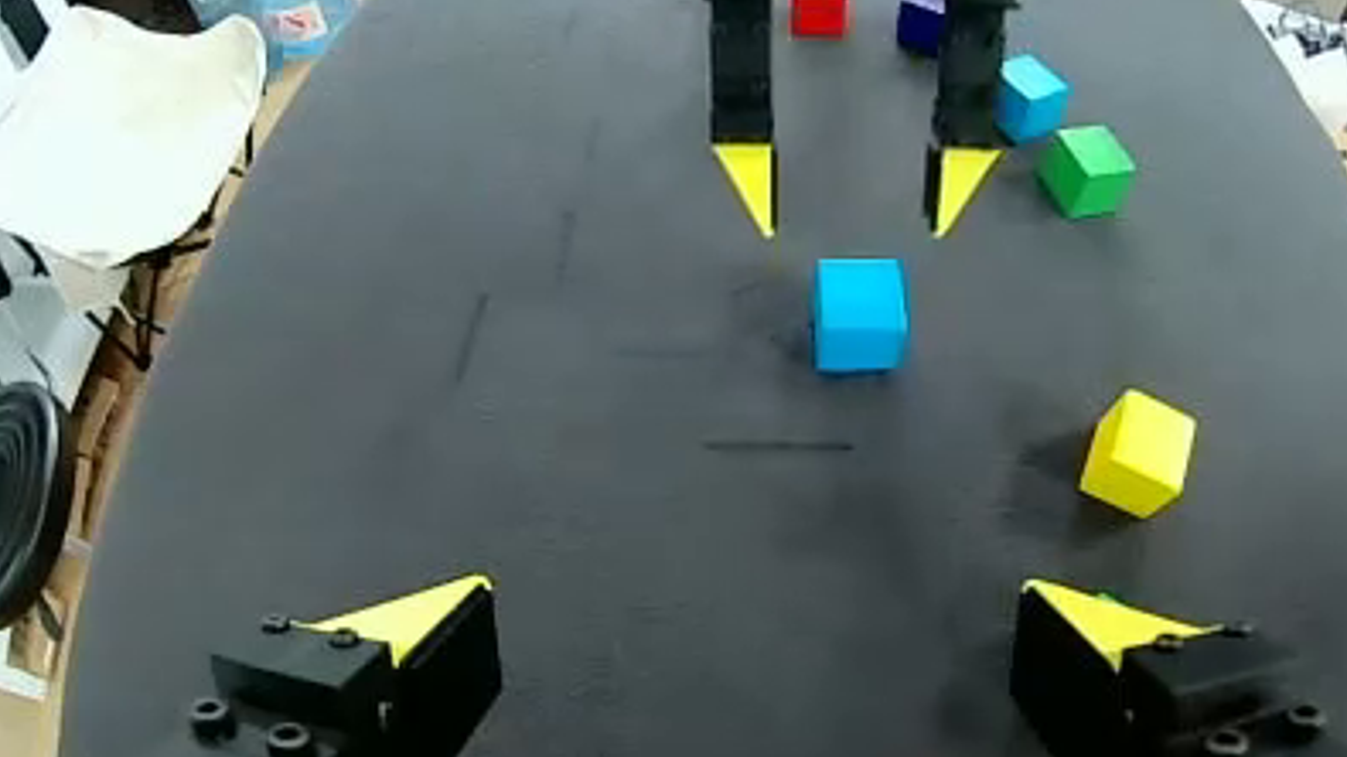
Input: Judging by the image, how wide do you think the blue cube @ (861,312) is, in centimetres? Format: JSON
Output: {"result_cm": 3.1}
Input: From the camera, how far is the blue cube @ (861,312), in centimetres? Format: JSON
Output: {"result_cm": 24.9}
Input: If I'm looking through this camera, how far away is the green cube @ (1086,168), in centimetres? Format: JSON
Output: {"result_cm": 28.9}
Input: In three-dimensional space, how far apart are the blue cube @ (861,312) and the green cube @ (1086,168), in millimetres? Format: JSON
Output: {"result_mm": 134}
